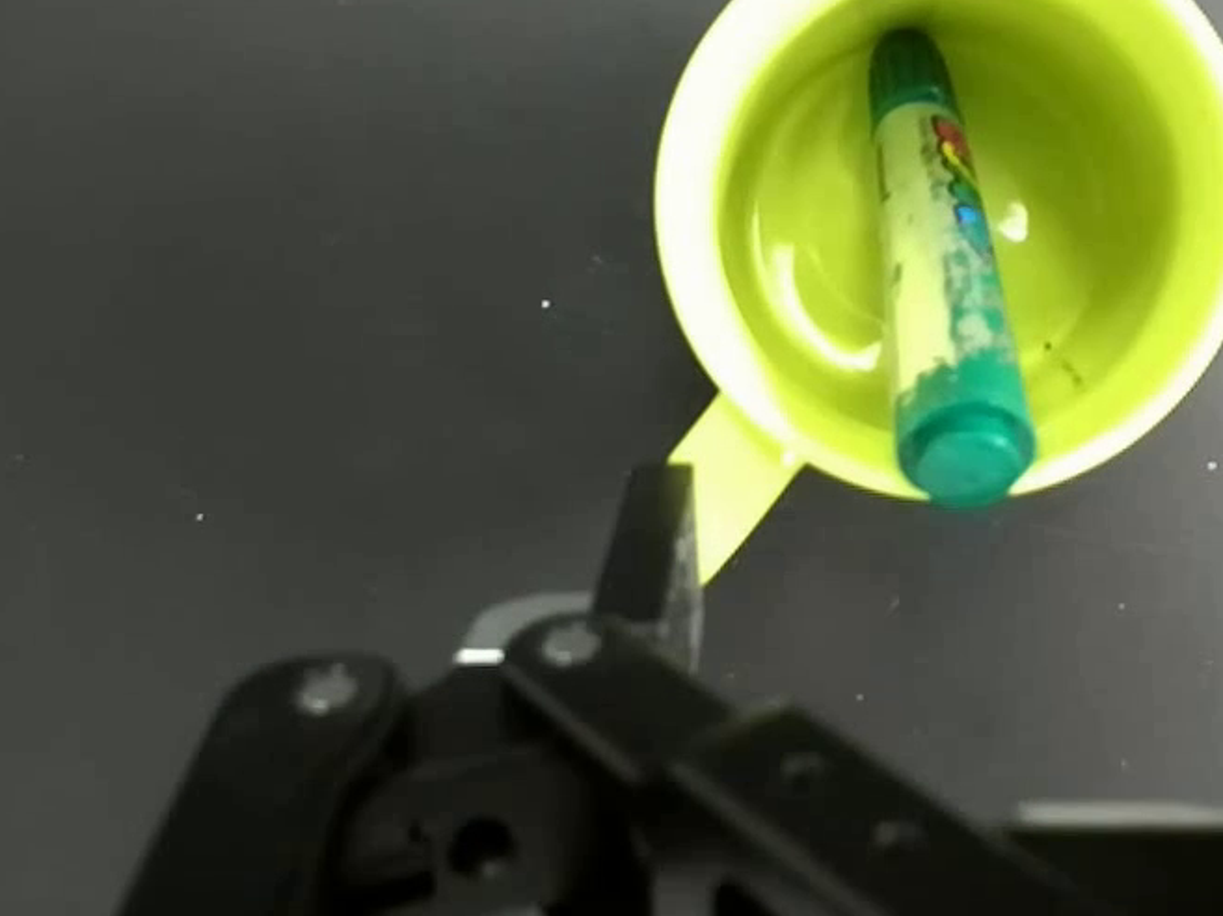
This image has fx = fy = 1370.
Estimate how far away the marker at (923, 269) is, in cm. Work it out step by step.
Actual size ≈ 1.7 cm
Edges: (883, 274), (995, 261)
Size in the image = √((995 − 883)² + (274 − 261)²) = 113 px
Distance = focal length × actual size / size in the image = 1370 × 1.7 / 113 = 20.6 cm
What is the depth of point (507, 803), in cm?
11.3
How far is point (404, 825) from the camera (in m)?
0.107
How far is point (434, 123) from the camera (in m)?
0.291
